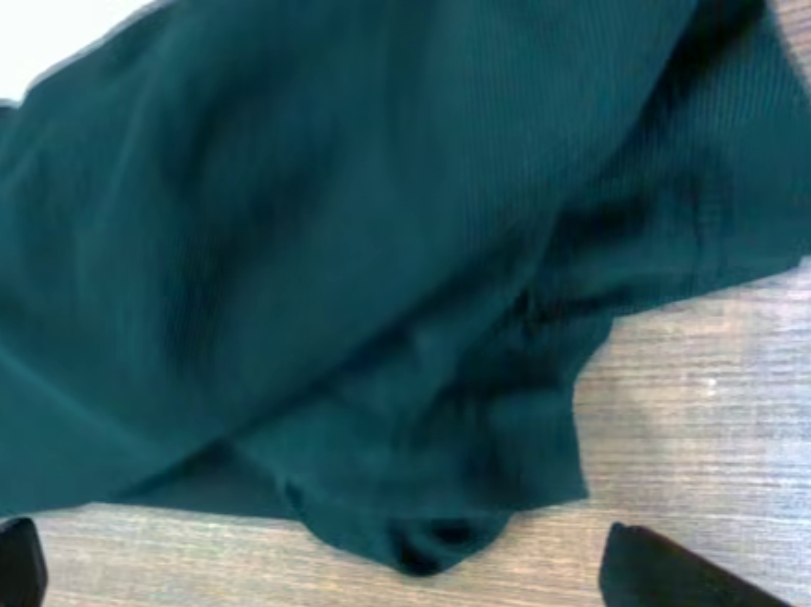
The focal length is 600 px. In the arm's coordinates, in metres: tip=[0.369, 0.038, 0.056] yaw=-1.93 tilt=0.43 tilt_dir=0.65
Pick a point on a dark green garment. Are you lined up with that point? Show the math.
Dark green garment: pixel (234, 284)
Where the gripper would land: (415, 439)
Offset right in the image: about -0.039 m
Offset up in the image: about 0.036 m
Image right, in the arm's axes = (cos(yaw), sin(yaw)) = (cos(-1.93), sin(-1.93)) = (-0.352, -0.936)
Image up, in the arm's axes = (-sin(yaw), cos(yaw)) = (0.936, -0.352)
Move = offset right * image right + offset up * image up = -0.039 * (-0.352, -0.936) + 0.036 * (0.936, -0.352) = (0.047, 0.024) m
New position = tip + move = (0.369, 0.038) + (0.047, 0.024) = (0.416, 0.062) m
Distance to move = sqrt(0.047^2 + 0.024^2) = 0.053 m
Lined up (within 0.02 m)? 0.053 >= 0.02, so no
